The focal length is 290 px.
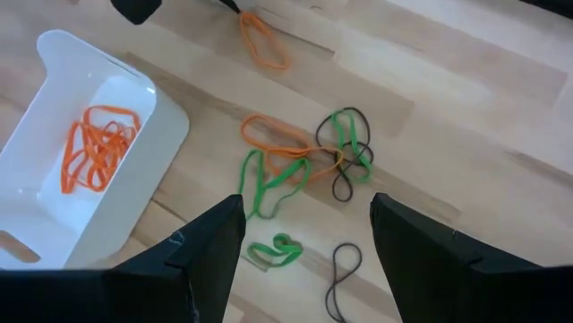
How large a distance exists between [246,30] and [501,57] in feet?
0.861

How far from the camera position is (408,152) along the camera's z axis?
28.5 cm

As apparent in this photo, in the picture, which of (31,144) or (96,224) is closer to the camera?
(96,224)

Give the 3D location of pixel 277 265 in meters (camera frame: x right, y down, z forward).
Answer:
(-0.008, 0.102, 0.287)

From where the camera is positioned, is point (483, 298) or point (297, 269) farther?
point (297, 269)

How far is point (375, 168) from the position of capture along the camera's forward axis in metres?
0.287

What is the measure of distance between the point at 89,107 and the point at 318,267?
309 millimetres

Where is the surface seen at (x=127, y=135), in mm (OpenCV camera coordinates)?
(-175, -27, 321)

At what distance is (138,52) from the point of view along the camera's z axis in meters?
0.339

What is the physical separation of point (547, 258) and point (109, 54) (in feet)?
1.633

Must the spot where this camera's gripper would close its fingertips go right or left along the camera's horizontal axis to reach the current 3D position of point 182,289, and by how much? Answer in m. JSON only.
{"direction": "left", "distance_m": 0.030}

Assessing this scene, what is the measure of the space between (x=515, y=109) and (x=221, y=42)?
0.307 meters

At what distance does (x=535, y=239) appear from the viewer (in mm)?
260

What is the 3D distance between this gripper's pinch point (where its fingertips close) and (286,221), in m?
0.188

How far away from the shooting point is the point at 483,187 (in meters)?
0.272

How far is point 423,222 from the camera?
0.083 meters

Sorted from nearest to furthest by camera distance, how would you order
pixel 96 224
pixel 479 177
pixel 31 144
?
pixel 96 224 < pixel 479 177 < pixel 31 144

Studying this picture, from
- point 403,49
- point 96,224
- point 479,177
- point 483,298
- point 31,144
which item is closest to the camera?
point 483,298

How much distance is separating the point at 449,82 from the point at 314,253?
21.5 centimetres

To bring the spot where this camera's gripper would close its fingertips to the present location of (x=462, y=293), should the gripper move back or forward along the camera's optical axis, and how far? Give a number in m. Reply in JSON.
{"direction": "back", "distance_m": 0.048}

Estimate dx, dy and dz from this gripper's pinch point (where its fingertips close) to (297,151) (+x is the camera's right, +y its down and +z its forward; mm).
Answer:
(1, -28, 185)

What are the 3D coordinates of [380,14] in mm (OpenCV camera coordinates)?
(100, -153, 306)

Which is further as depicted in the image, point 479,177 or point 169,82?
point 169,82

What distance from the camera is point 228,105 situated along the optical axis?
0.316m

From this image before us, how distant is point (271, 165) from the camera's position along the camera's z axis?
0.301 m

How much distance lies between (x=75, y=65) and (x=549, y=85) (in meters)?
0.474

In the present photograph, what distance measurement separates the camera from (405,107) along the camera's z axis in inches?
11.45
